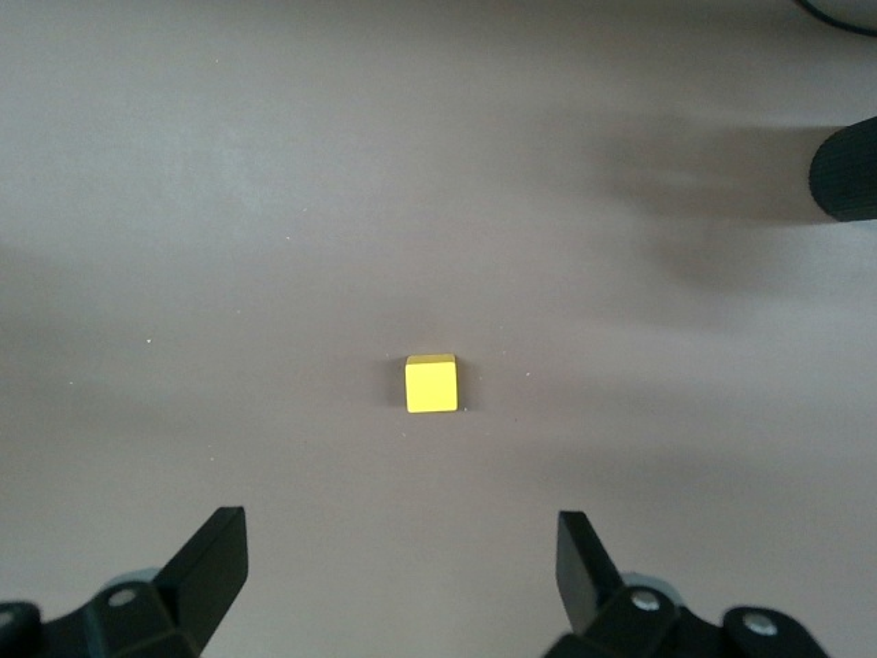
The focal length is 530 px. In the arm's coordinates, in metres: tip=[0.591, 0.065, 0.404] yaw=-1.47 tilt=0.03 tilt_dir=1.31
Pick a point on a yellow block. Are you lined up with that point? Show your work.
Yellow block: at (430, 373)
Spot straight below the gripper: (439, 346)
Offset right in the image ≈ -0.007 m
Offset up in the image ≈ -0.019 m
Image right, in the arm's axes = (cos(yaw), sin(yaw)) = (cos(-1.47), sin(-1.47)) = (0.101, -0.995)
Image up, in the arm's axes = (-sin(yaw), cos(yaw)) = (0.995, 0.101)
Move = offset right × image right + offset up × image up = -0.007 × (0.101, -0.995) + (-0.019) × (0.995, 0.101) = (-0.020, 0.005) m
Goal = tip + move = (0.591, 0.065) + (-0.020, 0.005) = (0.571, 0.070) m
Length of the move = √((-0.020)² + 0.005²) = 0.021 m
Lined up (within 0.02 m)? 0.021 ≥ 0.02, so no
